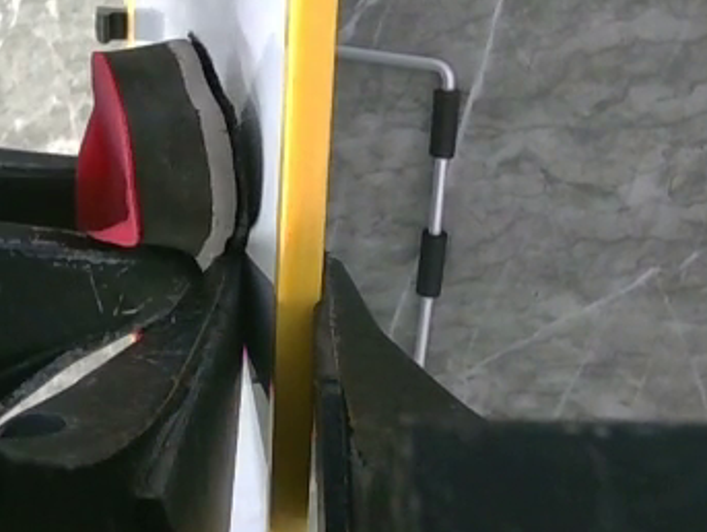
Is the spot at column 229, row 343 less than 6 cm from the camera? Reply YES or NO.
NO.
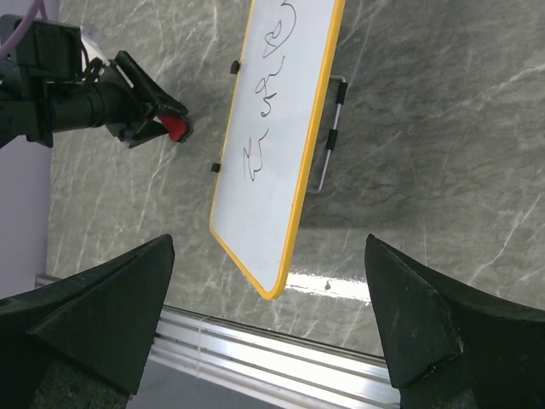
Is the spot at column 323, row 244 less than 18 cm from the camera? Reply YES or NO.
NO.
